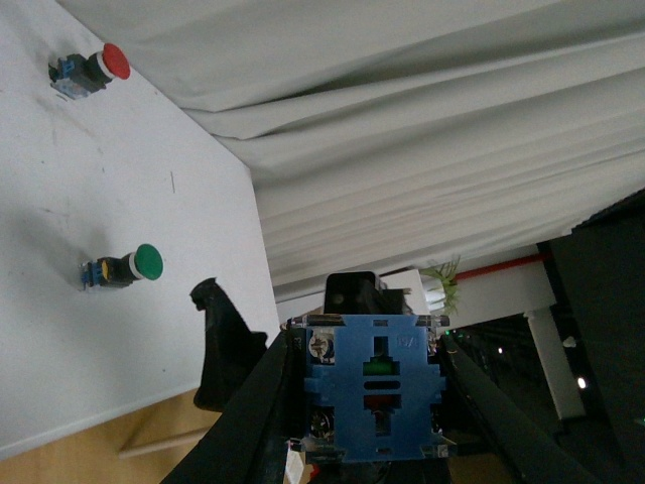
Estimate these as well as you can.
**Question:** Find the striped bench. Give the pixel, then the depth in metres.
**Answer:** I can't tell, because I don't see any striped bench.

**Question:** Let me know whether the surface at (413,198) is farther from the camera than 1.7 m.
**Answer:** No.

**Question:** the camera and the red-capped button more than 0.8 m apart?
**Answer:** No.

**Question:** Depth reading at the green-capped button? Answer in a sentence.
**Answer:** Looking through the camera, the green-capped button is about 0.394 m away.

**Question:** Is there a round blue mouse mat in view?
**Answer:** No.

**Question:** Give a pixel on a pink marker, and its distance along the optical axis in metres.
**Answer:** I don't see a pink marker.

